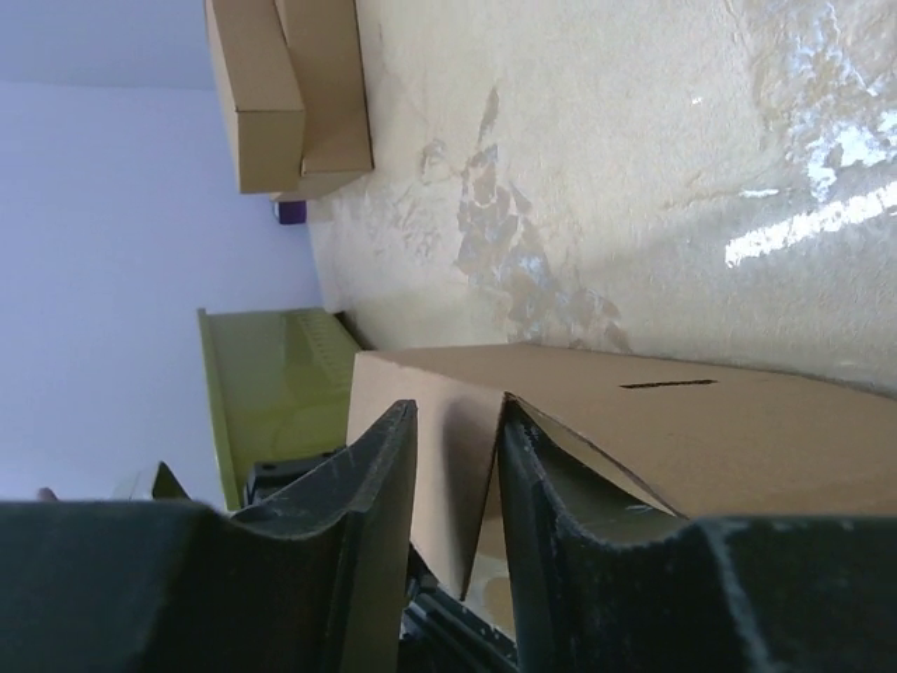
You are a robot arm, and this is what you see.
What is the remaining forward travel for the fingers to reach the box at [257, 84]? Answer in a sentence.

The box at [257, 84] lies ahead of the gripper tips, along the gripper axis, by 34 centimetres.

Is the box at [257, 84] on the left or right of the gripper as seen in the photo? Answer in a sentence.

To bring the tool in line with the box at [257, 84], nudge it left.

